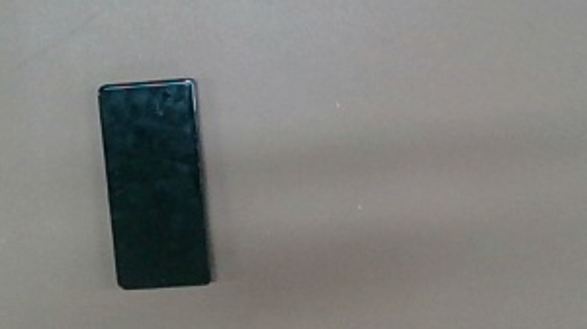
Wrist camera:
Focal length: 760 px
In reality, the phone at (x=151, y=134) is seven centimetres wide.
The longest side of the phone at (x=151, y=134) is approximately sixteen centimetres.
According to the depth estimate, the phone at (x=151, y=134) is fifty-seven centimetres from the camera.
